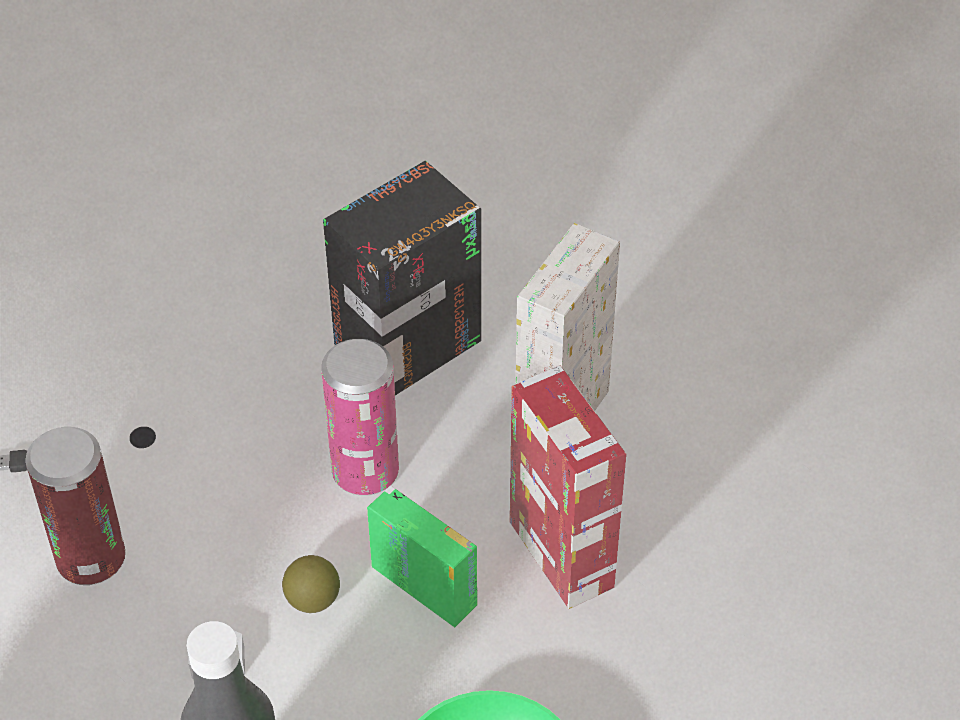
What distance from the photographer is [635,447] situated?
5.137ft

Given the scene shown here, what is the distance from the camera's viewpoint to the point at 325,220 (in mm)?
1507

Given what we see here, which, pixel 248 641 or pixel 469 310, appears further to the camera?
pixel 469 310

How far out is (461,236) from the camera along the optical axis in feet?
4.991

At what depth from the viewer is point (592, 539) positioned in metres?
1.411

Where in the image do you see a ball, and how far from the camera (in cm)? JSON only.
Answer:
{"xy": [311, 584], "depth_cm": 143.7}

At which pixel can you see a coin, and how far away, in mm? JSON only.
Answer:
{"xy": [142, 437], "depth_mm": 1571}

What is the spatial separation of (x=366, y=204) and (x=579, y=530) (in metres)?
0.314

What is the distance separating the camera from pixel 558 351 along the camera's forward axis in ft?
4.759

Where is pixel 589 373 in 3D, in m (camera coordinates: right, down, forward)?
(0.085, 0.011, 1.532)

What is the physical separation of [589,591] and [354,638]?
0.583 feet

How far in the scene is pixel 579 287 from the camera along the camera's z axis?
4.710 feet

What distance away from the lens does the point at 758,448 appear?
156.5 centimetres

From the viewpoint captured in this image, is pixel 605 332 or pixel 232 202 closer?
pixel 605 332

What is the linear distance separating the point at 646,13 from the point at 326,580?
2.402 feet

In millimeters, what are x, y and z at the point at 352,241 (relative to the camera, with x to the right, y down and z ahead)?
(-97, -90, 1493)

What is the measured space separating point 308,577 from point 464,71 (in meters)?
0.607

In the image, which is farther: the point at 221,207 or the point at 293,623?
the point at 221,207

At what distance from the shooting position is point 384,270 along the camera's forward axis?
4.857 feet
